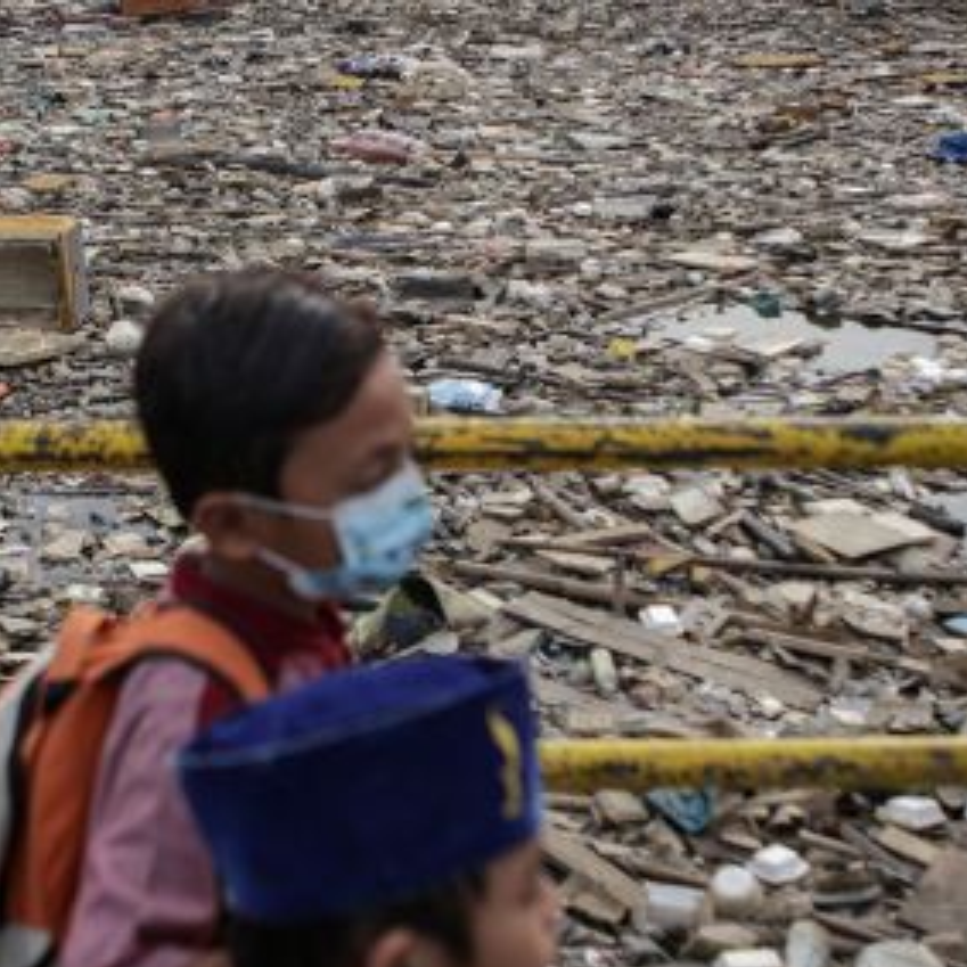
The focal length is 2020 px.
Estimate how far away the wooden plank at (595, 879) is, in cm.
501.2
